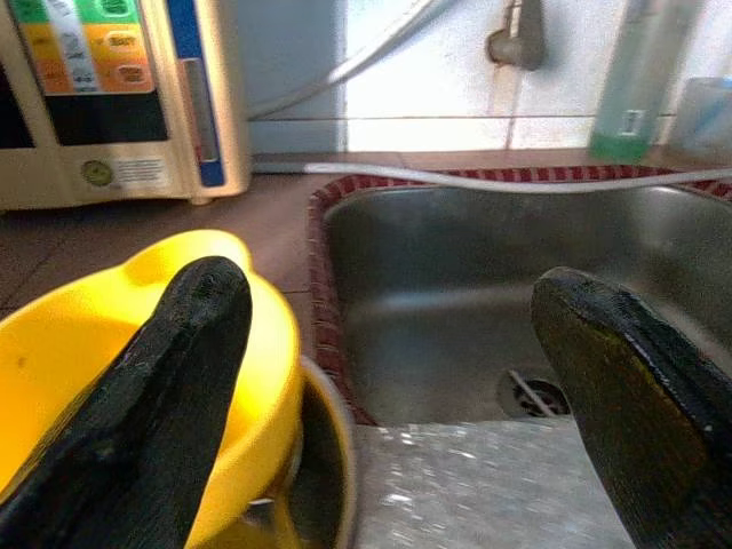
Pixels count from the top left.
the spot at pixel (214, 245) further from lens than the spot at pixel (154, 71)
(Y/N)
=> N.
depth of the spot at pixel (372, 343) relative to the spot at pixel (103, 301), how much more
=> 28.5 centimetres.
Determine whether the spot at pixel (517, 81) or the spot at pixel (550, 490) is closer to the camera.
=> The spot at pixel (550, 490).
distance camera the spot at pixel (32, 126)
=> 30.1 centimetres.
